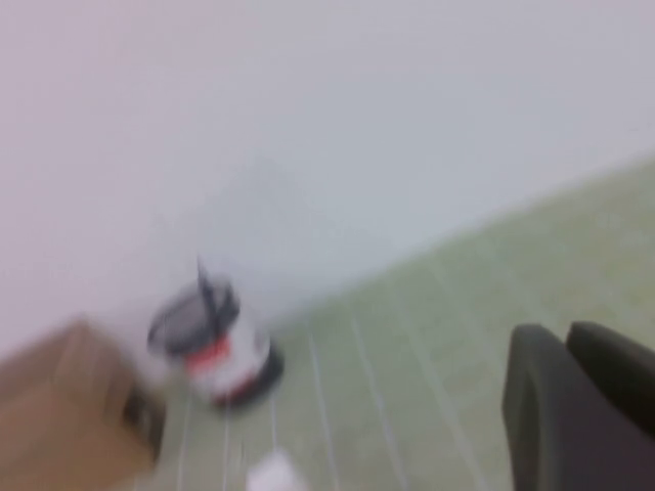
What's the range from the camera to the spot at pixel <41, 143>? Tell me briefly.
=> Looks like 0.565 m.
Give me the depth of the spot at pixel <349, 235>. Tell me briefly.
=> Around 0.619 m.
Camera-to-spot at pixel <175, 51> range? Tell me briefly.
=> Looks like 0.528 m.
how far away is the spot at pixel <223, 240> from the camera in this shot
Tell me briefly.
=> About 0.620 m from the camera.
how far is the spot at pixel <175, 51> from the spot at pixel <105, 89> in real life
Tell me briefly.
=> Around 0.072 m.
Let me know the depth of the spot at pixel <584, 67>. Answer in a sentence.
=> It's about 0.543 m away.
